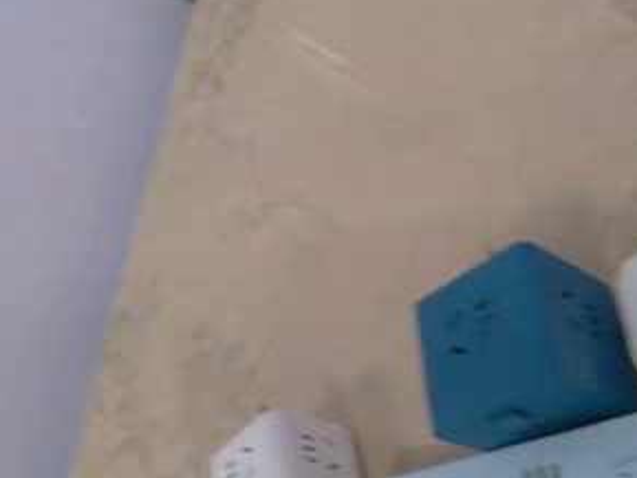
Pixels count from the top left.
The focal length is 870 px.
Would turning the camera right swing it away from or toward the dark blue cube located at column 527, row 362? toward
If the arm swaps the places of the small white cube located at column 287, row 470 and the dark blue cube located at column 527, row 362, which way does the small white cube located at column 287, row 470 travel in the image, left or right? right
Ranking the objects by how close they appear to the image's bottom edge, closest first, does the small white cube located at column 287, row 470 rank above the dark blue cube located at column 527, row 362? yes
